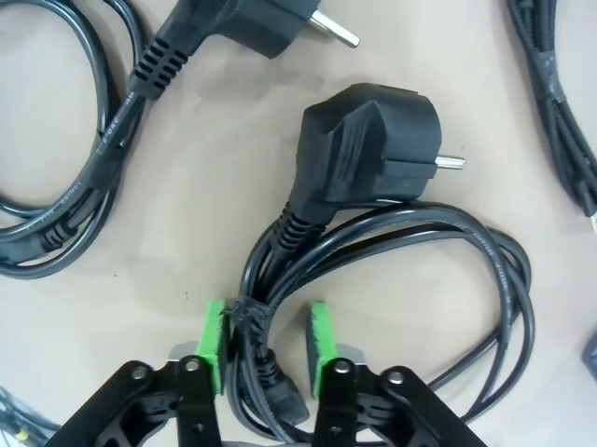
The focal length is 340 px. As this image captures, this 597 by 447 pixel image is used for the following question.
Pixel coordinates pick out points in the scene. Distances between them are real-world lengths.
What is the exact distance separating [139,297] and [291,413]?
96mm

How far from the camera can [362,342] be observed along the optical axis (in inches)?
6.42

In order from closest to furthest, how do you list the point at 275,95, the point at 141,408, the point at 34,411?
1. the point at 141,408
2. the point at 275,95
3. the point at 34,411

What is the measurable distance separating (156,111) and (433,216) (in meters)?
0.111

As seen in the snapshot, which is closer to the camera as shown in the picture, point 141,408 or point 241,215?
point 141,408

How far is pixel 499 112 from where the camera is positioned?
0.115m

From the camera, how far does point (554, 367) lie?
7.10 inches

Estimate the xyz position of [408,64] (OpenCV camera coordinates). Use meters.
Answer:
(0.040, -0.061, 0.109)

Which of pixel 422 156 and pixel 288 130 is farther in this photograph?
pixel 288 130

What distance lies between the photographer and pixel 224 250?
0.465 feet

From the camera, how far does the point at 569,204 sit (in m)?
0.130

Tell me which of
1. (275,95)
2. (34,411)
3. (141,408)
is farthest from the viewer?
(34,411)

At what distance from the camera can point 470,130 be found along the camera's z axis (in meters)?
0.119

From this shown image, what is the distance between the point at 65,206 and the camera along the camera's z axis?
10.9 centimetres

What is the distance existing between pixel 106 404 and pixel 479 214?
0.155 m

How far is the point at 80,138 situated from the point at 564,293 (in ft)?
0.864

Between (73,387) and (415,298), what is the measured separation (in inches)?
9.54

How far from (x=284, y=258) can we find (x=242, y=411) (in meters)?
0.084

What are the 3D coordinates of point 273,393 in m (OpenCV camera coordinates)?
(-0.011, 0.076, 0.146)

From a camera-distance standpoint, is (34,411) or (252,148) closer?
(252,148)

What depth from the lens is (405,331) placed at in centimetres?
16.0

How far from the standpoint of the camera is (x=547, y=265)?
0.145 meters

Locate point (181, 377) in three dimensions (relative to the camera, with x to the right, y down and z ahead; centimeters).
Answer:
(-3.5, 4.4, 9.0)
